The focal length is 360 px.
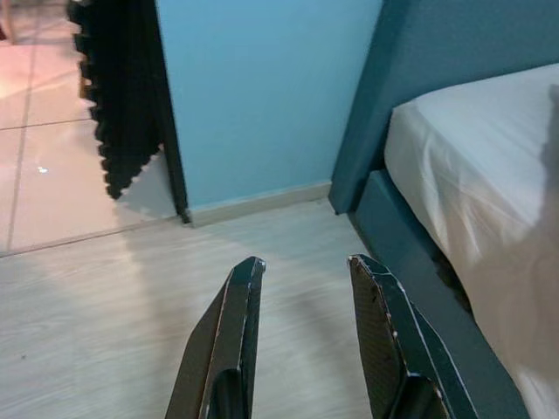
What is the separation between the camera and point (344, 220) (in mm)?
1059

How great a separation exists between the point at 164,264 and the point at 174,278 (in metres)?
0.051

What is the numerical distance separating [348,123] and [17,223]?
0.908m

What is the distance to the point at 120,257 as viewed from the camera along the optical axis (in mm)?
917

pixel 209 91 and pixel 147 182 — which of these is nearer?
pixel 209 91

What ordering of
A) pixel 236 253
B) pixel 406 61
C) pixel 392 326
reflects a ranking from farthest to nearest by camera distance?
pixel 236 253
pixel 406 61
pixel 392 326

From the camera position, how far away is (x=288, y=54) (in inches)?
27.15

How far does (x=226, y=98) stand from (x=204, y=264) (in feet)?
1.412

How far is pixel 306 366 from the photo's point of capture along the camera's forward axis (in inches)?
31.91

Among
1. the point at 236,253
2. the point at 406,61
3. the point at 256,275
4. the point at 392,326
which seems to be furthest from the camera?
the point at 236,253

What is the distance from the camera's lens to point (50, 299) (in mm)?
838

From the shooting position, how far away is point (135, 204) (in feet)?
3.361

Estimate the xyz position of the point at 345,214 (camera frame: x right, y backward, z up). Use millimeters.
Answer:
(186, -1072, -22)

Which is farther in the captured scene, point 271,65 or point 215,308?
point 271,65

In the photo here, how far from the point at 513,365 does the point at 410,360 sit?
64.1 cm

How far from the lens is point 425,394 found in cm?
6.5

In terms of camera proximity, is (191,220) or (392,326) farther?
(191,220)

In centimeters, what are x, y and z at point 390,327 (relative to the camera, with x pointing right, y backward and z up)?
(2.3, -7.5, -2.5)

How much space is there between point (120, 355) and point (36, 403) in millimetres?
167

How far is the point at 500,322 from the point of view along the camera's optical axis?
1.899 feet

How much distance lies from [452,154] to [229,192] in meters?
0.545

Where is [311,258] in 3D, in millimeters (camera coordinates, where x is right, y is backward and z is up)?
(76, -968, -140)

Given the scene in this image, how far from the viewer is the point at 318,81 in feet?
2.522
